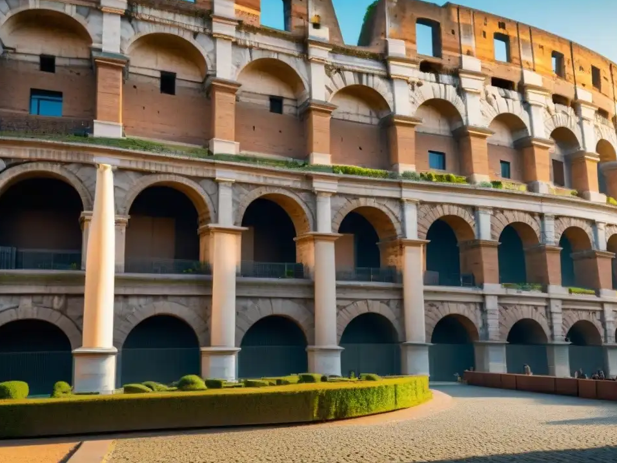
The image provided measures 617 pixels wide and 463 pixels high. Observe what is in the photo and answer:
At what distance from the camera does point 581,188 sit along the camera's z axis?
4067cm

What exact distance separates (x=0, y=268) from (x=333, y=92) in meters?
17.3

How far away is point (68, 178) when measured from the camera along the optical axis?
26.2 metres

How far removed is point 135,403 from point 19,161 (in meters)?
13.6

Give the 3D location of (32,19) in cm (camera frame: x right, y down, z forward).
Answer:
(-1156, -887, 2828)

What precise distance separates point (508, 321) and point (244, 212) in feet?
49.6

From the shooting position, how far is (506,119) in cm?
3899

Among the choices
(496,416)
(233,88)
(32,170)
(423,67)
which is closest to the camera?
(496,416)

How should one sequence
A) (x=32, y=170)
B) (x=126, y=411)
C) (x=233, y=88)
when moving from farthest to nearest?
(x=233, y=88) > (x=32, y=170) > (x=126, y=411)

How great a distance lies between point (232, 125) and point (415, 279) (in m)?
11.3

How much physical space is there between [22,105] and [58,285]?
782cm

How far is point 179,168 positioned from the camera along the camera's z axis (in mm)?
28451

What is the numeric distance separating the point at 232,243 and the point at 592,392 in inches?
589

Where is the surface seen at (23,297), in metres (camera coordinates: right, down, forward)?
(-10.64, 2.46, 25.29)

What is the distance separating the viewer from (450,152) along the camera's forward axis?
3715 cm

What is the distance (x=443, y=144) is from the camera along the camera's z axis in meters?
37.1

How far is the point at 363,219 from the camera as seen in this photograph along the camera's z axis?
116 feet

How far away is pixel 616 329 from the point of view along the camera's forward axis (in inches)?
1547

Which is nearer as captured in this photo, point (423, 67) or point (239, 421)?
point (239, 421)

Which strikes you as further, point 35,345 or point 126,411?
point 35,345

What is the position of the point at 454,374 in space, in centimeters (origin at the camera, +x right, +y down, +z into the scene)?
(733, 718, 3440)

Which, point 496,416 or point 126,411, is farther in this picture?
point 496,416

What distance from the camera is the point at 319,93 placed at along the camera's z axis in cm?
3286
